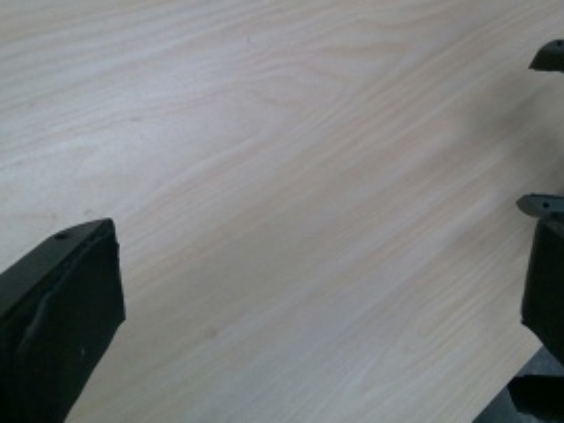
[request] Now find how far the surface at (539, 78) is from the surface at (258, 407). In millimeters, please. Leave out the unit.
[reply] 326
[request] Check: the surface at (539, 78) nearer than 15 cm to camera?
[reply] nope
